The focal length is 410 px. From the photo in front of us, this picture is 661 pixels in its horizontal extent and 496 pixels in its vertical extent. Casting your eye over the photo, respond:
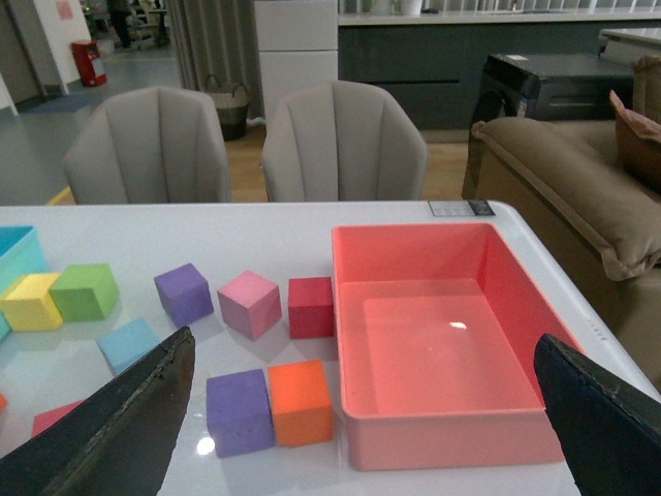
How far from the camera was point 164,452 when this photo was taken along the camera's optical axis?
86 millimetres

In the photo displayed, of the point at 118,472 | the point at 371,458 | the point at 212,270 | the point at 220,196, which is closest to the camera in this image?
the point at 118,472

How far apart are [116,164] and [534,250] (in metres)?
1.136

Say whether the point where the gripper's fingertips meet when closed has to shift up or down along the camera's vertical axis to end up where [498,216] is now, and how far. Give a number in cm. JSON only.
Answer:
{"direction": "up", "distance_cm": 9.9}

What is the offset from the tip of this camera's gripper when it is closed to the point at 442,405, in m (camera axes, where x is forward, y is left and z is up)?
(0.376, -0.122, -0.155)

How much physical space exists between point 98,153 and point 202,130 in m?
0.326

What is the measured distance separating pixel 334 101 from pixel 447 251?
2.121 ft

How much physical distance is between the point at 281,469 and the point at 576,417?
0.399 m

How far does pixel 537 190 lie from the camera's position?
4.259ft

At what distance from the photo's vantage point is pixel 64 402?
0.491 metres

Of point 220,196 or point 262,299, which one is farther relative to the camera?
point 220,196

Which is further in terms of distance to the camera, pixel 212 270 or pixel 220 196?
pixel 220 196

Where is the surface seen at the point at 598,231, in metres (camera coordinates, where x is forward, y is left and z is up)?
(0.999, -0.656, 0.051)

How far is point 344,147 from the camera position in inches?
45.27

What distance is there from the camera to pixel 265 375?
0.521m

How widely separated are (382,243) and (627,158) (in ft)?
3.580

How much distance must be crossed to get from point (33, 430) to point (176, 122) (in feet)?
2.998

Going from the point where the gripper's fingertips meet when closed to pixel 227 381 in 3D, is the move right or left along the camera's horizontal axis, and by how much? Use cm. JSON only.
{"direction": "left", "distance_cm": 11.7}

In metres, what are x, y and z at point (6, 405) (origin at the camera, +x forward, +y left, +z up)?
(0.486, 0.386, -0.182)

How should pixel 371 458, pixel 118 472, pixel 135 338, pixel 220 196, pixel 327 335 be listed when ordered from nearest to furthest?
pixel 118 472, pixel 371 458, pixel 135 338, pixel 327 335, pixel 220 196

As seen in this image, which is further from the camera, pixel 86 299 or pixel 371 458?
pixel 86 299

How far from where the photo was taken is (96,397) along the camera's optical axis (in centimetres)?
7.4

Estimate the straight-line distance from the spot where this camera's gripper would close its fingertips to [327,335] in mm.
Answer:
482

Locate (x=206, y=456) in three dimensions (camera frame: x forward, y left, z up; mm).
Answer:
(433, 132, -216)

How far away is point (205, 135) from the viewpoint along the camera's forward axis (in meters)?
1.098

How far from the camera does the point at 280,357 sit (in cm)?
55.0

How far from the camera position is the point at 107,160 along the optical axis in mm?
1184
